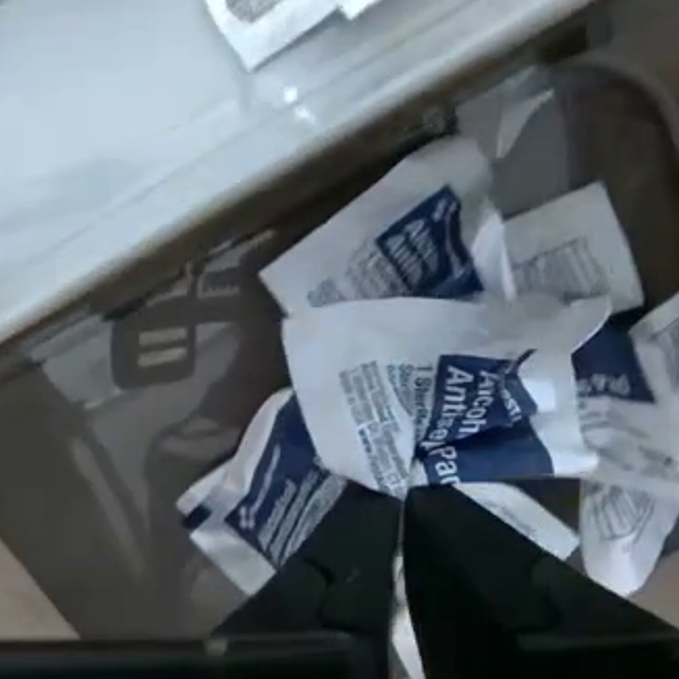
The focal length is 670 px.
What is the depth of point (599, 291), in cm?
14.2
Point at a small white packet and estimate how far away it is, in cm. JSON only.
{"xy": [412, 243], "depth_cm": 13.0}
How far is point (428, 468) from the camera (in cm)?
12.6
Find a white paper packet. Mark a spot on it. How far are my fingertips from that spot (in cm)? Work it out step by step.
Where the fingertips would meet: pixel (389, 489), depth ≈ 11.0 cm
White paper packet: pixel (420, 372), depth ≈ 12.5 cm
Ahead = object depth − fingertip depth = 12.5 − 11.0 = 1.5 cm
Right of the fingertips ≈ 0.7 cm
Down from the fingertips ≈ -1.9 cm
Total distance = √(ahead² + right² + down²) = √(1.5² + 0.7² + (-1.9)²) = 2.5 cm
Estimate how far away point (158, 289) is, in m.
0.141
